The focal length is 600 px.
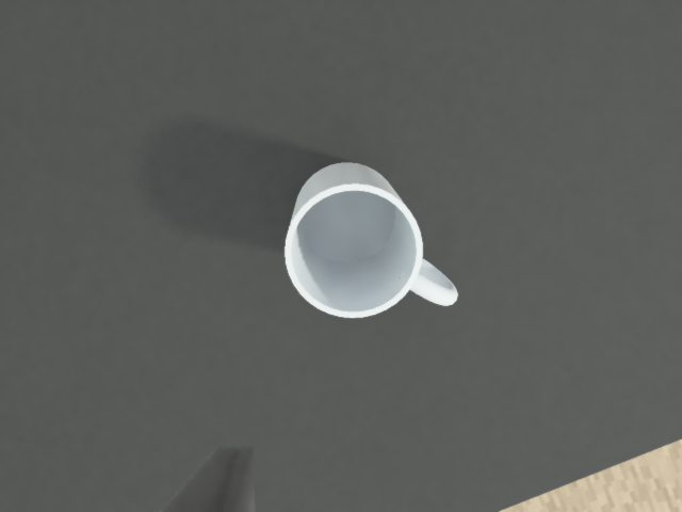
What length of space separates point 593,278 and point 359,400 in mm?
178

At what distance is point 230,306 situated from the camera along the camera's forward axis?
0.401 metres

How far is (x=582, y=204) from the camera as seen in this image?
389 mm

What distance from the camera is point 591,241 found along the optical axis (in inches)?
15.57

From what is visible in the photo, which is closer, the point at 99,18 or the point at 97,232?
the point at 99,18

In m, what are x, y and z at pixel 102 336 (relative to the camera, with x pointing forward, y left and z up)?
(0.404, 0.160, -0.054)

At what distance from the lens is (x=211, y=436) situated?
1.394 ft

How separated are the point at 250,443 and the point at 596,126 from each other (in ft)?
1.028

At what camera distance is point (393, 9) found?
35.6cm

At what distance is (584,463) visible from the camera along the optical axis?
438 millimetres

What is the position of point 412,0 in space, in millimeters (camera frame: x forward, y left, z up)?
(355, -42, 151)

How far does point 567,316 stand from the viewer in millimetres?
409

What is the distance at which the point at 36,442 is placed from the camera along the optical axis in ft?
1.386

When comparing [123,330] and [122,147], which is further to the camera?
[123,330]

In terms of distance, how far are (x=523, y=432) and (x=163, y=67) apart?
34.4cm

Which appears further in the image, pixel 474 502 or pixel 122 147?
pixel 474 502

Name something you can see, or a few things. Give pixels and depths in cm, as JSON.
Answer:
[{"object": "mug", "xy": [358, 245], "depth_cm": 38.8}]

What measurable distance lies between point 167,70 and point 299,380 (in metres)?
0.218
